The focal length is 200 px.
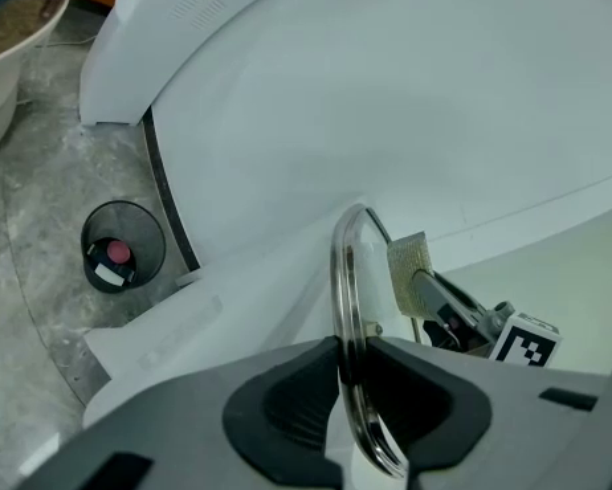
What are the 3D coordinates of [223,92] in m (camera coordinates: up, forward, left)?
(0.493, 0.557, 0.291)

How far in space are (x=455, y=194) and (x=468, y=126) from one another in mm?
166

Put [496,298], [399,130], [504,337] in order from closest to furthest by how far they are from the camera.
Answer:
1. [504,337]
2. [399,130]
3. [496,298]

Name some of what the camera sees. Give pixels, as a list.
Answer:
- bin (122, 252)

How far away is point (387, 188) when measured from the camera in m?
0.441

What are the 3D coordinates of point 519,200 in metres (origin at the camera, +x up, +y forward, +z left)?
(0.108, 0.305, -0.503)

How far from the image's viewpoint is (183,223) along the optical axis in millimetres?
780

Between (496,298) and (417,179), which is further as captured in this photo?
(496,298)

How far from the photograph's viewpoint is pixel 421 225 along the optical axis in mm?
429

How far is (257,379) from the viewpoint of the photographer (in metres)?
0.069

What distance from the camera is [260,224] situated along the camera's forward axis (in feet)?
2.029

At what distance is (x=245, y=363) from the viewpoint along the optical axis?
0.259 ft

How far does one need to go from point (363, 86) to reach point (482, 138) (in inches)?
12.32

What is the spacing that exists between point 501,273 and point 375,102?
0.698m

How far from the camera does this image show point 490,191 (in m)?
0.335

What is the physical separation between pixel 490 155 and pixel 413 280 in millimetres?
382

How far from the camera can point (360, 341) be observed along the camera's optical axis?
0.320 ft

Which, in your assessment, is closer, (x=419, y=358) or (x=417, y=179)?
(x=419, y=358)
